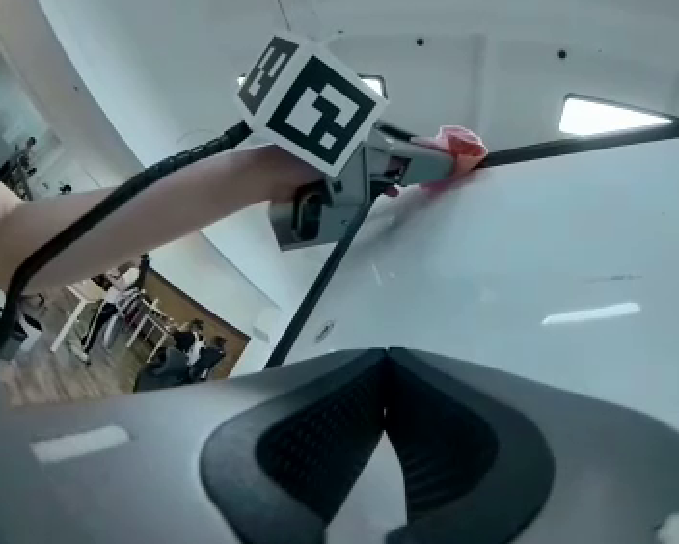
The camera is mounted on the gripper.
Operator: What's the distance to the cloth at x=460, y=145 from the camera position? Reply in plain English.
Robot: The cloth at x=460, y=145 is at a depth of 0.8 ft.
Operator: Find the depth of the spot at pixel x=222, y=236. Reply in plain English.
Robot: From the viewpoint of this photo, the spot at pixel x=222, y=236 is 12.5 ft away.
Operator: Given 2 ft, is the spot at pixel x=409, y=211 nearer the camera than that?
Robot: yes
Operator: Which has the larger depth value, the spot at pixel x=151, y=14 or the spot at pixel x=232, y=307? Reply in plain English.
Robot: For the spot at pixel x=151, y=14 versus the spot at pixel x=232, y=307, the deeper object is the spot at pixel x=232, y=307.
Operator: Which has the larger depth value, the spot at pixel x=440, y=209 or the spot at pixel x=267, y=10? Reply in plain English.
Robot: Between the spot at pixel x=440, y=209 and the spot at pixel x=267, y=10, the one lying at greater depth is the spot at pixel x=267, y=10.
